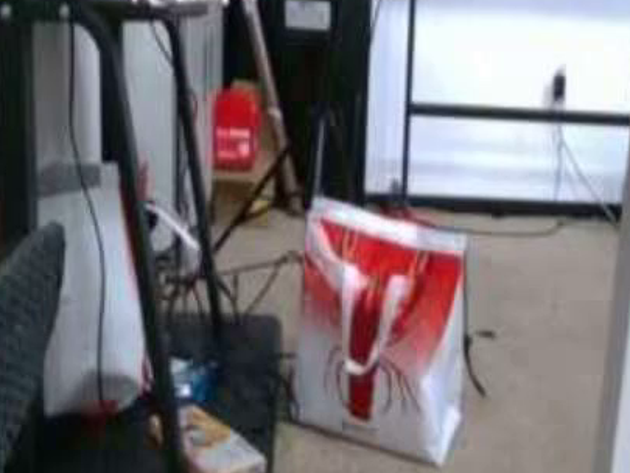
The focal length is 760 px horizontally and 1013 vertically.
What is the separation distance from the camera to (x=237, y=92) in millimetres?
2666

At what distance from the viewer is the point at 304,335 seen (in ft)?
4.52

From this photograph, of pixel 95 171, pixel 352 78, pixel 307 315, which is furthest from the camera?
pixel 352 78

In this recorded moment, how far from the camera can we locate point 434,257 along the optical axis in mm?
1273

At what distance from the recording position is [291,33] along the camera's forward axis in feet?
9.41

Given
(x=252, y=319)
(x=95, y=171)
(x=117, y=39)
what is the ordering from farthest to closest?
1. (x=252, y=319)
2. (x=95, y=171)
3. (x=117, y=39)

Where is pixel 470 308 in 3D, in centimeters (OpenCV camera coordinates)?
(41.4, 14.5, 202.6)

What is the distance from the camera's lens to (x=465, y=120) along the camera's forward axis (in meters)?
2.96

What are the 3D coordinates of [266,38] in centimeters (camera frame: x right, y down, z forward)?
(-18.3, -56.5, 288.3)

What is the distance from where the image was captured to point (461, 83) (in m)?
3.00

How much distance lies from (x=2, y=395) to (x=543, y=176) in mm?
3053

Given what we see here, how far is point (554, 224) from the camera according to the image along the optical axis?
9.457 ft

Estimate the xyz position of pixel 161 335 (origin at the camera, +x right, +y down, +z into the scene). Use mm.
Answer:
(-205, 99, 1014)

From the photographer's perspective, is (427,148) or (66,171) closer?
(66,171)

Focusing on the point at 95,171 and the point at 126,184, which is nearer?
the point at 126,184

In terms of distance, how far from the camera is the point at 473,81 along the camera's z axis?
118.02 inches

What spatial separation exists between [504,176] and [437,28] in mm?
511

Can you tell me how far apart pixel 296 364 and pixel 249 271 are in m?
0.78

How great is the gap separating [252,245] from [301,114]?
0.67 metres

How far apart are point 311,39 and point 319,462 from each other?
1739mm

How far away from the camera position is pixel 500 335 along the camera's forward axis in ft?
6.11

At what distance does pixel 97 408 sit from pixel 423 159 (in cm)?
202.7
